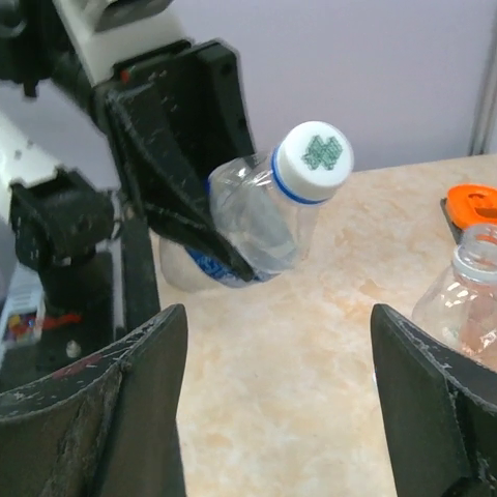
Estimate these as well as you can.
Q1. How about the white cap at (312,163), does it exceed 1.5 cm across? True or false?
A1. true

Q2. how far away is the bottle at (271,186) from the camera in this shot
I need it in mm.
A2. roughly 189 mm

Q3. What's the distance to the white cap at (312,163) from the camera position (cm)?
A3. roughly 17.2 cm

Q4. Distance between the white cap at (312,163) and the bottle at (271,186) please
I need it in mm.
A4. roughly 25 mm

